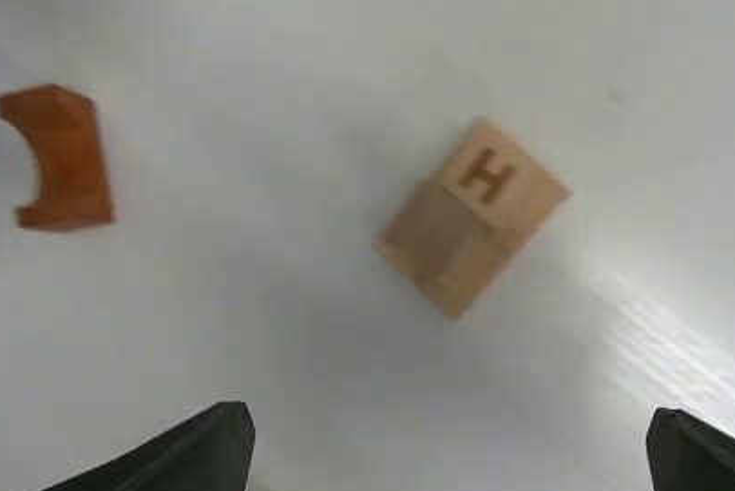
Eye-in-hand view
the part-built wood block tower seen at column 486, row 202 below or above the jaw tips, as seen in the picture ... above
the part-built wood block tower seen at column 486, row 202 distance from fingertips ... 144 millimeters
